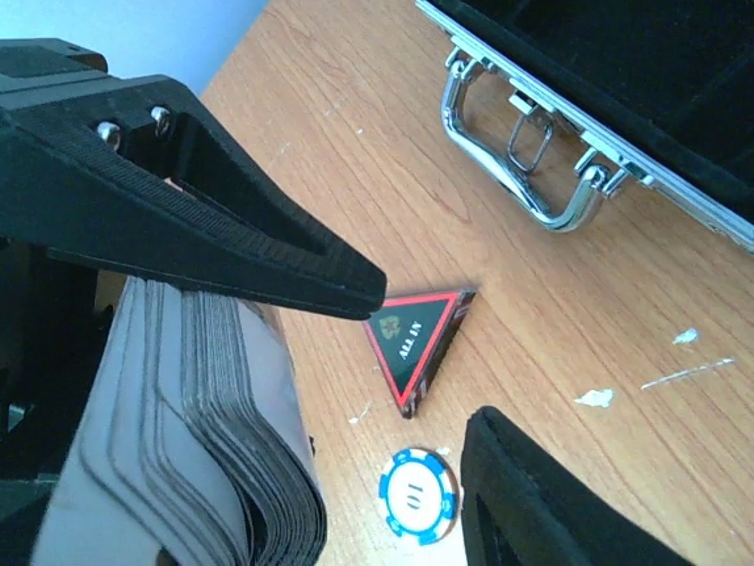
Where, left or right, would the case at (620, 37) be in a left-right mirrored copy of the picture? Left
If one arm comes in from the left edge of the photo and another from the right, which arm is nearer to the case at (620, 37), left or right? Right
